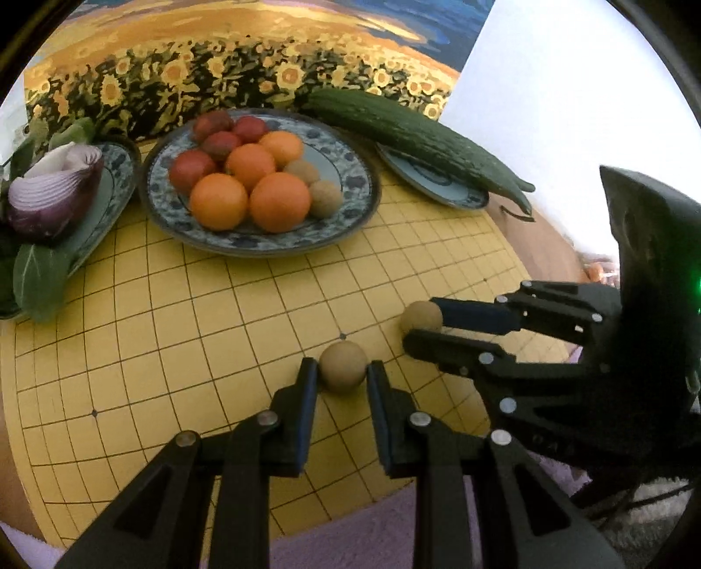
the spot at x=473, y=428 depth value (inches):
6
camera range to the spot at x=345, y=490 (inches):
4
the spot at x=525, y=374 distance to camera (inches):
4
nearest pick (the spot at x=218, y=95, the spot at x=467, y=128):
spot at x=218, y=95
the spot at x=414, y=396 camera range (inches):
6
